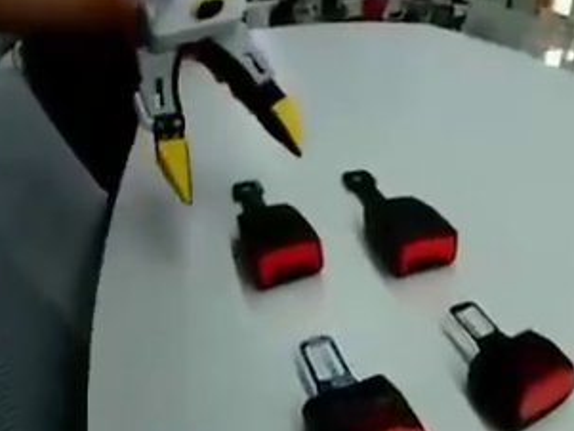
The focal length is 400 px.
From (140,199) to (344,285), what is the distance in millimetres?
256

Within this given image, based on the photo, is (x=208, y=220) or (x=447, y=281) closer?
(x=447, y=281)

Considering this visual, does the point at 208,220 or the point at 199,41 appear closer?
the point at 199,41

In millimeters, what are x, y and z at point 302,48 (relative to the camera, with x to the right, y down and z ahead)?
(20, -462, 1060)

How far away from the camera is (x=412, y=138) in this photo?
1.595 ft

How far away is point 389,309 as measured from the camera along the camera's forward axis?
0.25m

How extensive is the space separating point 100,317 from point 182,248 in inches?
3.59

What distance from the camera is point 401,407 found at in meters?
0.17

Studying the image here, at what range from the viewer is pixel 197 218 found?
14.71 inches

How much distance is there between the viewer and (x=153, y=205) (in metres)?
0.41

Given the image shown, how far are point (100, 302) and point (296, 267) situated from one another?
6.32 inches

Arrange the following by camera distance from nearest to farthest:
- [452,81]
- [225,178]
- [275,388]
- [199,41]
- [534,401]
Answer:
1. [534,401]
2. [275,388]
3. [199,41]
4. [225,178]
5. [452,81]

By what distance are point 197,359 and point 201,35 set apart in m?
0.25

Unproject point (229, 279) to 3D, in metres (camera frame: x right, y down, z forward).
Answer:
(-0.043, 0.046, 0.298)

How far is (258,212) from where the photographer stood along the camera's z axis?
12.36 inches

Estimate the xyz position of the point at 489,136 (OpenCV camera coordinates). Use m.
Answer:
(0.264, -0.115, 0.492)

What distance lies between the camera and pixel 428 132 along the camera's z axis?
50.2cm

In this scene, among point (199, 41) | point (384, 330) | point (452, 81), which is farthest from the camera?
point (452, 81)

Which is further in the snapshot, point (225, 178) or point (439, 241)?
point (225, 178)

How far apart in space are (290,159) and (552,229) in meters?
0.28

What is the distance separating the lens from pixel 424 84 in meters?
0.71

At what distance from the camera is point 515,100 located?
64.5 centimetres

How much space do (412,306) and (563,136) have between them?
1.504ft
